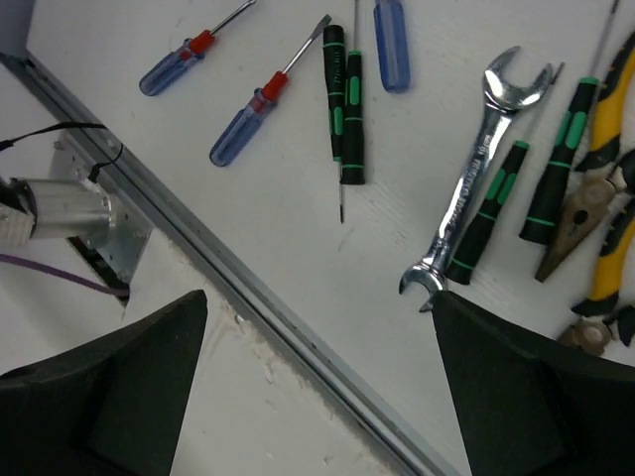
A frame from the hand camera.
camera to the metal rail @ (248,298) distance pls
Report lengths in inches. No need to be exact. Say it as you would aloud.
Fifteen inches.
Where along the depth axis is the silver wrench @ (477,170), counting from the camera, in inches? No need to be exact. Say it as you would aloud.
Ten inches.
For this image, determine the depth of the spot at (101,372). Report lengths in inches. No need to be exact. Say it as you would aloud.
Three inches.
